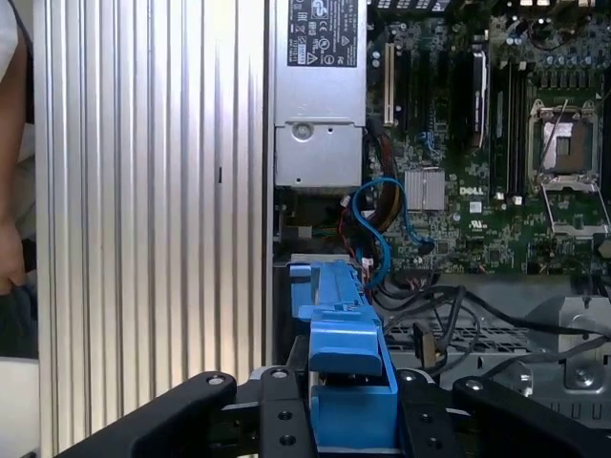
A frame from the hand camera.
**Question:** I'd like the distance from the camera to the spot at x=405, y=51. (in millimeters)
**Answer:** 402

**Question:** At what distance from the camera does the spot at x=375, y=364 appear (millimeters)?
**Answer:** 104

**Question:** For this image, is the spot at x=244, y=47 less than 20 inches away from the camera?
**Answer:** Yes

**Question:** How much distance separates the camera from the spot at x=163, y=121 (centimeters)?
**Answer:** 43.6

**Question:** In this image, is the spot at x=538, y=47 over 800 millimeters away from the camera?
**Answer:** No

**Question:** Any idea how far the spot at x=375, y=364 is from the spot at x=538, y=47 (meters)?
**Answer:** 0.440

